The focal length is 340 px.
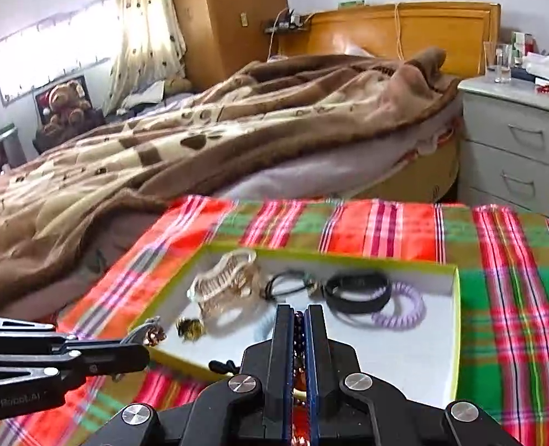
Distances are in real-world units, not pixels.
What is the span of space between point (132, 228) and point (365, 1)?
161.5cm

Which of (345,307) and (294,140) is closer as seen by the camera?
(345,307)

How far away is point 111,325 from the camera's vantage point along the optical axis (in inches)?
13.50

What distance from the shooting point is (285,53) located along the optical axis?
6.640 feet

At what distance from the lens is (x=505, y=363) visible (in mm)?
214

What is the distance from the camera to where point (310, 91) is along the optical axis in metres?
1.15

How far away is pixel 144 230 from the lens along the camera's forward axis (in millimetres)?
626

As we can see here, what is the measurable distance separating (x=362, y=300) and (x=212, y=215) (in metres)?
0.29

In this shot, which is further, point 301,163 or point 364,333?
point 301,163

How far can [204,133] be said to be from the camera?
0.97 m

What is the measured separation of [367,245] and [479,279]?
0.13m

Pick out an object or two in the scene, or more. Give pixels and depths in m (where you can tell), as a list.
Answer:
- box [455,345]: 0.220 m
- beads [298,340]

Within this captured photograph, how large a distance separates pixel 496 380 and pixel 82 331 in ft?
1.38

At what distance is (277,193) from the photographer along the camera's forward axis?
68.4 cm

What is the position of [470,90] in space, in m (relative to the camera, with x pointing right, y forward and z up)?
(0.517, 0.751, 0.358)

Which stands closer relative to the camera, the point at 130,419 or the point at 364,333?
the point at 130,419

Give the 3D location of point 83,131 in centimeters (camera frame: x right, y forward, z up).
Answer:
(-126.4, 193.5, 60.5)

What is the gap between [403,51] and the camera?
1.28 meters
